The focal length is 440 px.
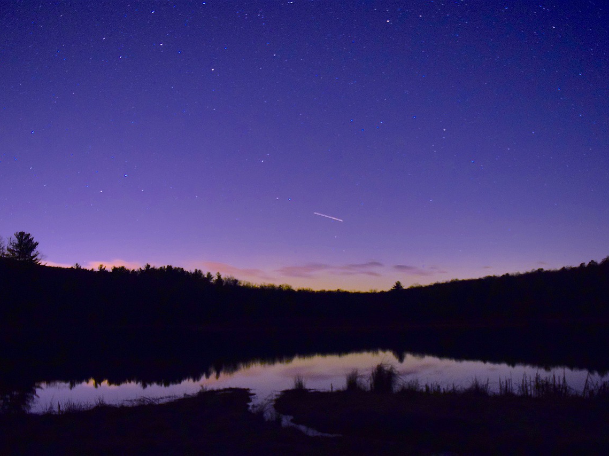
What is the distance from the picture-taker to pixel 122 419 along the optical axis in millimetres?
11921

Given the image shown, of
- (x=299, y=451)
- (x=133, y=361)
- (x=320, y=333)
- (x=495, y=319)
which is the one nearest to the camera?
(x=299, y=451)

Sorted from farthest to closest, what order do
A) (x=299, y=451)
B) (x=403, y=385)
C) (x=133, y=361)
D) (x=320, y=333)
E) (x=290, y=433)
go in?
(x=320, y=333), (x=133, y=361), (x=403, y=385), (x=290, y=433), (x=299, y=451)

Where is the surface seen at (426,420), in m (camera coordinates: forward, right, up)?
(10.91, 3.04, -4.81)

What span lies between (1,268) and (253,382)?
48.3m

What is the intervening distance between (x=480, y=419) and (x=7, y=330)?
5379 centimetres

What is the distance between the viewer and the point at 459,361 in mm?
30330

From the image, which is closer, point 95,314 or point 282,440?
point 282,440

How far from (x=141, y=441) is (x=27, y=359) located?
27.2m

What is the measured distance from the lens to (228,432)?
10.5 metres

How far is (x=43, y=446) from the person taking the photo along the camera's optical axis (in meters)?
8.99

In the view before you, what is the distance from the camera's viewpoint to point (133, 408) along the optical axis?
13.7m

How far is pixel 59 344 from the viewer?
41662mm

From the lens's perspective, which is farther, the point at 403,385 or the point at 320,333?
the point at 320,333

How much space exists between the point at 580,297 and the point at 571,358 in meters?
54.3

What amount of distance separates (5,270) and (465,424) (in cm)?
6053

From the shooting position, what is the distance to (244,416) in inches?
488

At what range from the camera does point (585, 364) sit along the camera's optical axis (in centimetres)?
2569

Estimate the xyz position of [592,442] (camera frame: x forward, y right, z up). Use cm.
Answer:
(886, 587, -439)

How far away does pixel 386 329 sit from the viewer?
6557 cm

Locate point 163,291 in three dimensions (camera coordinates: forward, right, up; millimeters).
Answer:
(75440, -23928, -10915)

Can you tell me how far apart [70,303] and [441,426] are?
205ft

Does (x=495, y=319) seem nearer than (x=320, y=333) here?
No
